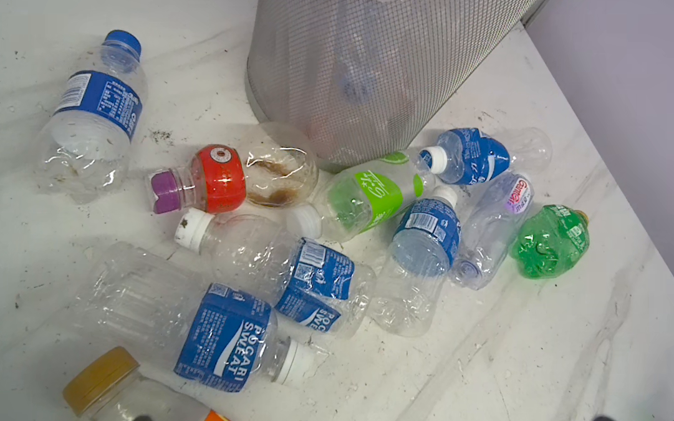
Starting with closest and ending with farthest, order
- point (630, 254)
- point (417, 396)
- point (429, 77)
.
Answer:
point (429, 77) < point (417, 396) < point (630, 254)

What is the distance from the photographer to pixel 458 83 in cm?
39.2

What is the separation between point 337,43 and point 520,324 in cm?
34.8

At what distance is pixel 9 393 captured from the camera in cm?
29.5

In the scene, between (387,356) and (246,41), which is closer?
(387,356)

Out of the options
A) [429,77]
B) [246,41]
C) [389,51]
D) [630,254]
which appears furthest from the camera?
[630,254]

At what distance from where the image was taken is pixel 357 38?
329mm

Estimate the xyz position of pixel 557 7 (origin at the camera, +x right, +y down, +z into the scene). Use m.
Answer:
(0.460, -0.396, 0.827)

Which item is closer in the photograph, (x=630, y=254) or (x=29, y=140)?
(x=29, y=140)

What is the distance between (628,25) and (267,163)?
0.704m

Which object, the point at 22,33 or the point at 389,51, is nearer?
the point at 389,51

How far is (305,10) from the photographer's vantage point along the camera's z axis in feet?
1.108

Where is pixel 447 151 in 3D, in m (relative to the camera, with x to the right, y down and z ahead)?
(0.136, -0.067, 0.497)

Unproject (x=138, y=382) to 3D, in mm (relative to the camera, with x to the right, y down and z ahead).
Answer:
(-128, 105, 291)

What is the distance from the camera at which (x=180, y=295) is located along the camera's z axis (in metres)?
0.357

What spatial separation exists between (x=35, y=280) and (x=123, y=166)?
0.097m

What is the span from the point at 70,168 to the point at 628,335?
0.630 meters

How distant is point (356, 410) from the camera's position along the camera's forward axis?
1.183 ft

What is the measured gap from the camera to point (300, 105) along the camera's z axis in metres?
0.408

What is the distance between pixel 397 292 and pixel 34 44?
404mm

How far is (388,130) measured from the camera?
423 millimetres

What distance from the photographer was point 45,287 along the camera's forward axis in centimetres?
33.0

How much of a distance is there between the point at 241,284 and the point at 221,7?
14.18 inches
